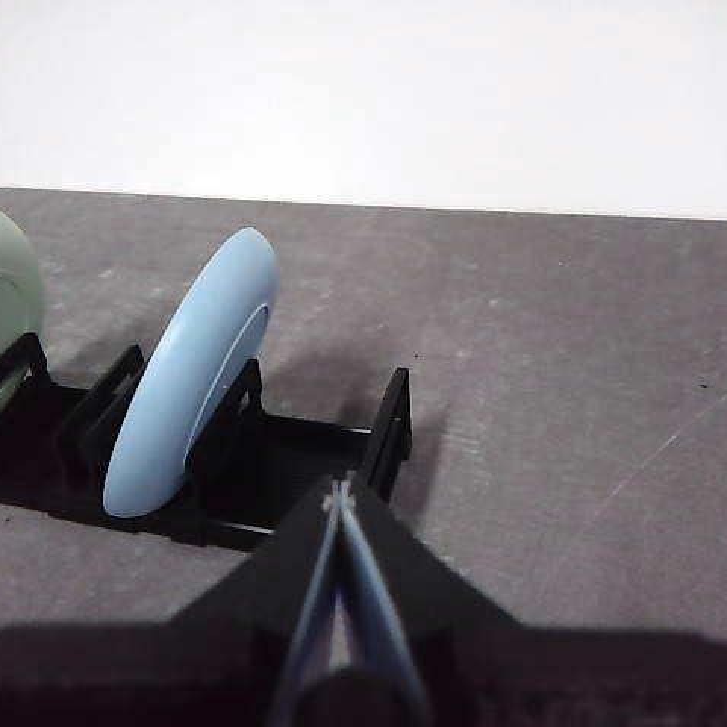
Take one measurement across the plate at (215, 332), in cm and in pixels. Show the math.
True size: about 17.9 cm
Edges: (112, 513), (267, 243)
Size in the image = sqrt((267 - 112)^2 + (513 - 243)^2) = 311 px
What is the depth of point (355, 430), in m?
0.497
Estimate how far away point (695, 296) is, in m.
0.618
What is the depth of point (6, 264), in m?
0.484
